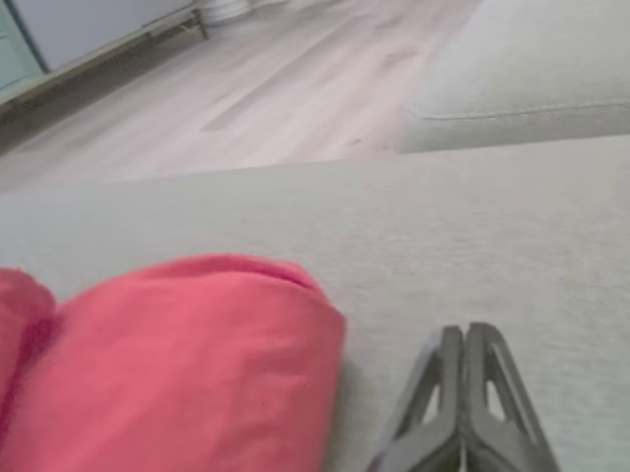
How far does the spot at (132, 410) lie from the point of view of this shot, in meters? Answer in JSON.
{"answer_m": 0.162}

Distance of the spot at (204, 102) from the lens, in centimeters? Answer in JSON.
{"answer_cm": 214.6}

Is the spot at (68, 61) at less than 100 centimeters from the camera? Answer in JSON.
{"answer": false}

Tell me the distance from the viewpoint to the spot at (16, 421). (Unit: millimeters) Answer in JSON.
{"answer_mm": 178}

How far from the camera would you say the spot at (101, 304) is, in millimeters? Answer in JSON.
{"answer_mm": 198}

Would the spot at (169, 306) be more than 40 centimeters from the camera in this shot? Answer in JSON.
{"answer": false}

